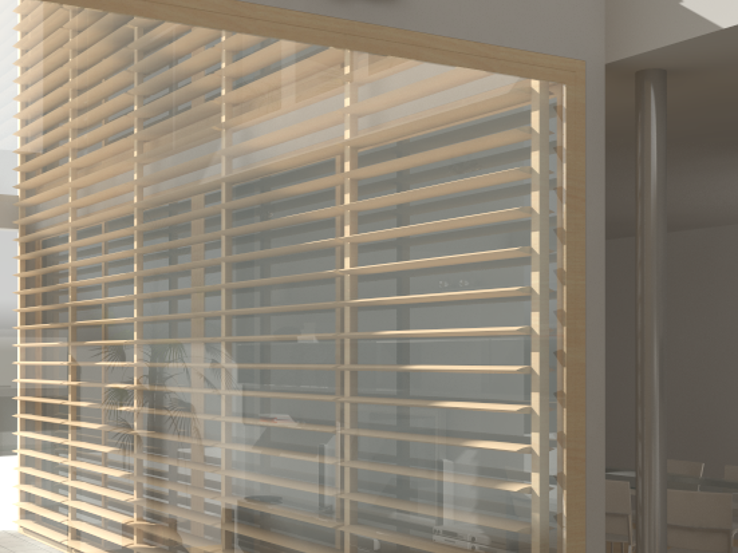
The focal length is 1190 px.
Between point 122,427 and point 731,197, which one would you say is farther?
point 731,197

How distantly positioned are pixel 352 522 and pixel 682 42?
2100 millimetres

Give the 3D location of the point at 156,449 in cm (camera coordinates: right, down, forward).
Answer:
(-66, 53, 362)

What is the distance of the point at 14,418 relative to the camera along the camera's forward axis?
3.39m

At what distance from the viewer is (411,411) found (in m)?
4.13

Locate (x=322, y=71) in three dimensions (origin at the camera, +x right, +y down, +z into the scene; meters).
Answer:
(-0.16, -0.68, 4.02)

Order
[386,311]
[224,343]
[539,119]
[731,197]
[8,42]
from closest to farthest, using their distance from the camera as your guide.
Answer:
[8,42], [224,343], [386,311], [539,119], [731,197]

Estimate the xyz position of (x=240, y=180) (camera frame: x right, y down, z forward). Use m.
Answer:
(-0.41, -0.31, 3.83)

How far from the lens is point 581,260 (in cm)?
460

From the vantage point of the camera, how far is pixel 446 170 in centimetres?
428

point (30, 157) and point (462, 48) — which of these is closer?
point (30, 157)

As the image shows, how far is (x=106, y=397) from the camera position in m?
3.54

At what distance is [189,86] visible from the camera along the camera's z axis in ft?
12.3

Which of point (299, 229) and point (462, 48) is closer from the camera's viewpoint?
point (299, 229)

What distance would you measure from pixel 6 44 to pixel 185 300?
916 millimetres

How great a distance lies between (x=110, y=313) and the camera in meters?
3.56

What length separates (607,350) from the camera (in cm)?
1155

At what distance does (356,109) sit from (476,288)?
0.78 m

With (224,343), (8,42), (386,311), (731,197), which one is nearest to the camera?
(8,42)

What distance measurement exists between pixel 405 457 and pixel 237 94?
1.36m

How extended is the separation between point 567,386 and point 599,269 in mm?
480

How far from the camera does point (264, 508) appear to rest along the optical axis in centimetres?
380

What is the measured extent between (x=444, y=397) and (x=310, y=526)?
2.27 feet
